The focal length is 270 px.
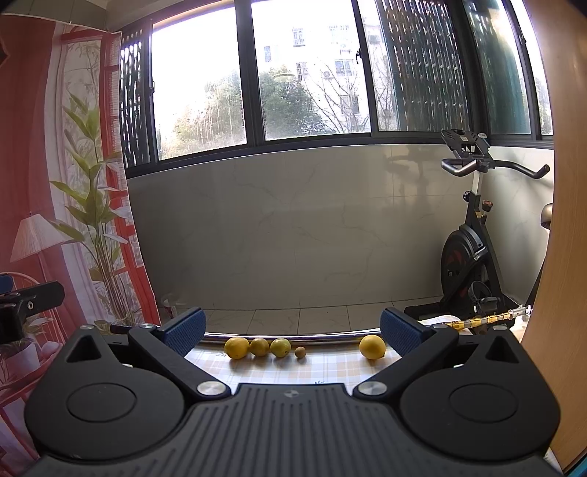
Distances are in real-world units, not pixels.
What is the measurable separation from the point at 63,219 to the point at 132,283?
42.7 centimetres

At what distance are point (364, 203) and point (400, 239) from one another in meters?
0.31

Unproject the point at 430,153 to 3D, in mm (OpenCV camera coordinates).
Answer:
(806, -510, 1378)

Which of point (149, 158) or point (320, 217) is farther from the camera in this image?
point (149, 158)

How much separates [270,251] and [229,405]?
160.6cm

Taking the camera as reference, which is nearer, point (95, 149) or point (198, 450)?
point (198, 450)

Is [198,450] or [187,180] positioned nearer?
[198,450]

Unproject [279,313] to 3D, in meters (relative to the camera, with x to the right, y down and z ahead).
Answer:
(-0.077, 0.456, 1.707)

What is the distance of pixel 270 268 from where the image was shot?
5.520 feet

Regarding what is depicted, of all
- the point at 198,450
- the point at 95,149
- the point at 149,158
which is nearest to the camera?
the point at 198,450

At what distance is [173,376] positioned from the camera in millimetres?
60

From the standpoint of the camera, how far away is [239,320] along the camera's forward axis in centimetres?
167.3

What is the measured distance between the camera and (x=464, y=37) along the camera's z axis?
46.06 inches

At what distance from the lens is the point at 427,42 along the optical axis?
1.32 meters

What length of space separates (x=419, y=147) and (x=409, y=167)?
13.6 cm

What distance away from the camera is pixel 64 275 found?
0.71 metres

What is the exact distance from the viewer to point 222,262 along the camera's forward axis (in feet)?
5.60

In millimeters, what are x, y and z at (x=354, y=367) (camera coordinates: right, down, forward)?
(138, 274, 546)

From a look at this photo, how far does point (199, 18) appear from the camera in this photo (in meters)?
1.37

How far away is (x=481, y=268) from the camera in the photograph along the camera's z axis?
1.01 meters

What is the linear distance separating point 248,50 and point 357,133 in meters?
0.88

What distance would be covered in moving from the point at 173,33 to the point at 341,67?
4.085 feet

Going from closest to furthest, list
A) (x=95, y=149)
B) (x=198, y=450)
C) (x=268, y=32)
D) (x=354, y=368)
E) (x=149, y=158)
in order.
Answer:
(x=198, y=450)
(x=354, y=368)
(x=95, y=149)
(x=268, y=32)
(x=149, y=158)
